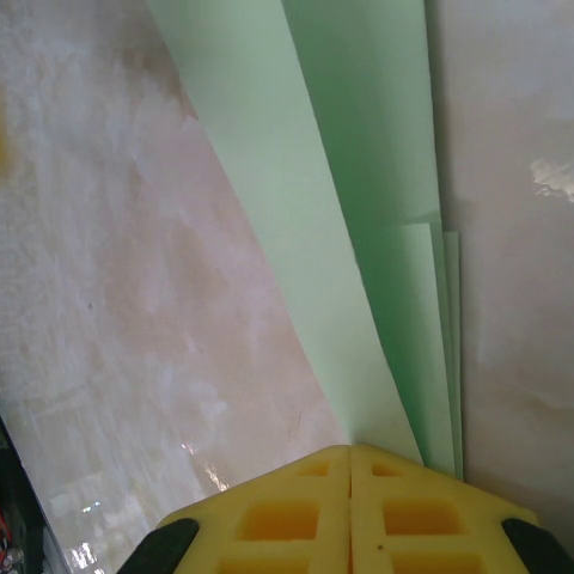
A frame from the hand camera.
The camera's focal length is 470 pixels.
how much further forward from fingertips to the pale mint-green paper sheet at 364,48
1.5 cm

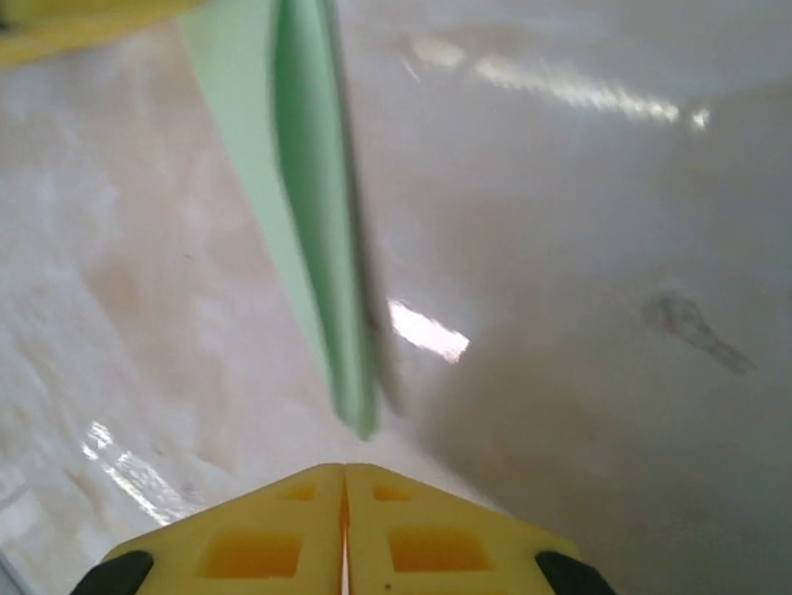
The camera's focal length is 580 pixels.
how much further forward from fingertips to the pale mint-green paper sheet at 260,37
4.2 cm

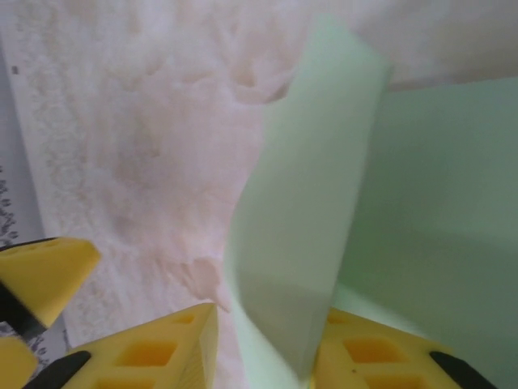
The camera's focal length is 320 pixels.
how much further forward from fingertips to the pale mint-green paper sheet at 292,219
0.8 cm

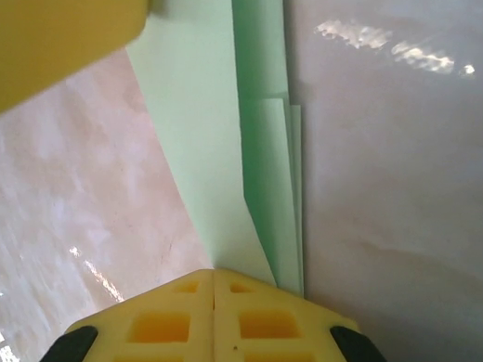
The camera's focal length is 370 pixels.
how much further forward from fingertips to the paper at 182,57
1.1 cm

